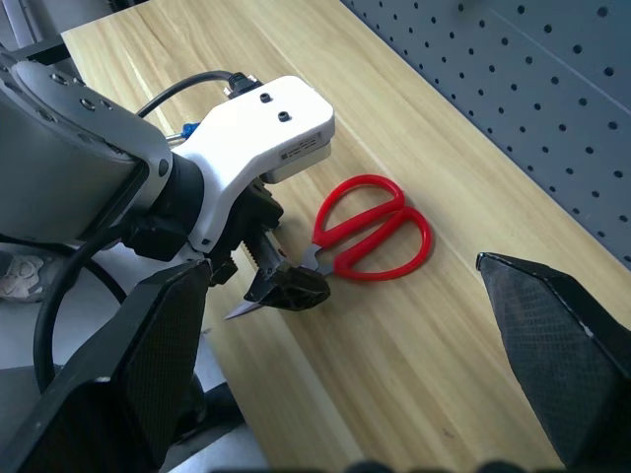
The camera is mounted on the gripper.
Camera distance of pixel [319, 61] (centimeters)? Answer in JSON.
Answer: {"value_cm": 40.6}
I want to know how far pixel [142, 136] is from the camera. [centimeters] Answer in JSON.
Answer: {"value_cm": 16.0}
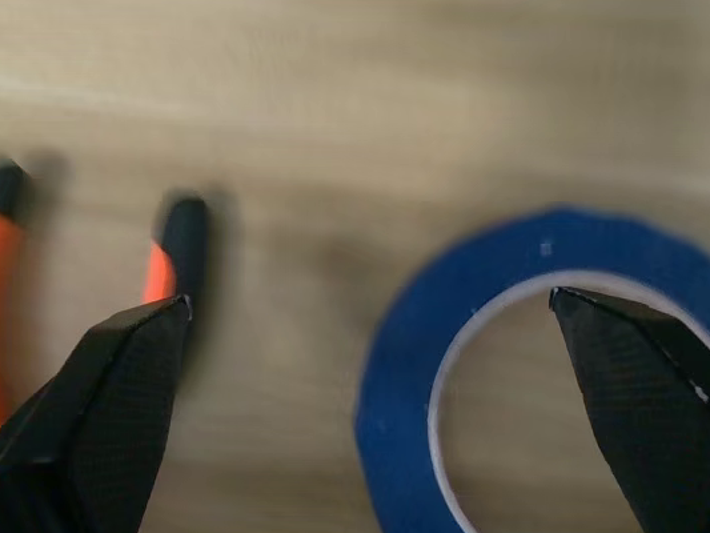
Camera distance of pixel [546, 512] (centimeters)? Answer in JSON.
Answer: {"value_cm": 13.4}
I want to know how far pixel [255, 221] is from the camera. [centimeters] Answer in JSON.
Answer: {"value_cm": 14.6}
